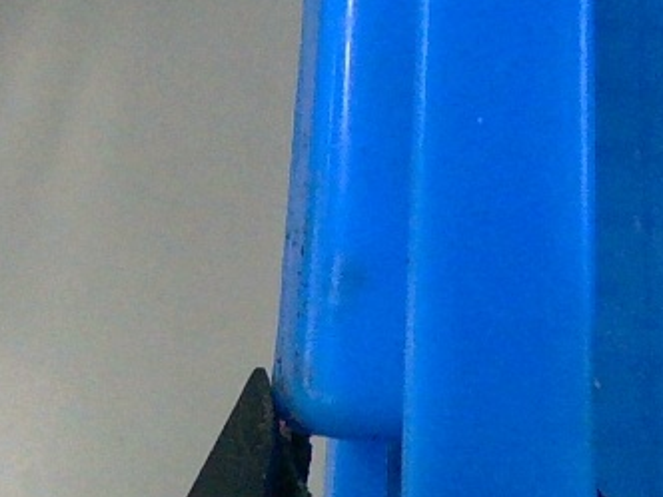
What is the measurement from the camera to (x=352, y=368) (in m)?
0.068

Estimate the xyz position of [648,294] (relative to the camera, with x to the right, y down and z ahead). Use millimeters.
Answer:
(92, 13, 235)

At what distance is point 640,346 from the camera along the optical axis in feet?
0.764

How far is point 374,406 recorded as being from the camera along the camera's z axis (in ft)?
0.220

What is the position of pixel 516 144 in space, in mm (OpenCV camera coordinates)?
(15, -8, 65)

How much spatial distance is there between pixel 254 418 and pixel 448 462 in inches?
1.13

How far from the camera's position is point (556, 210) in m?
0.065

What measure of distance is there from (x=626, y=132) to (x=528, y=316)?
199 mm

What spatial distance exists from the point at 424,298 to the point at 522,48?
0.072 ft

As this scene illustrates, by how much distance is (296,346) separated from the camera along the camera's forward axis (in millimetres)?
72

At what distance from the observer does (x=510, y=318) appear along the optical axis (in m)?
0.063

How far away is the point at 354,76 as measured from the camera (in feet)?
0.237

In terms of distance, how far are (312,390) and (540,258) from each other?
0.86 inches

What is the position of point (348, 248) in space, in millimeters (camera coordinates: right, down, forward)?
(1, 0, 69)

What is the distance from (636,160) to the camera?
24.2 centimetres

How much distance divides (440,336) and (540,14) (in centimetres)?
2.8

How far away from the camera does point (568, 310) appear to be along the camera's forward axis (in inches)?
2.51
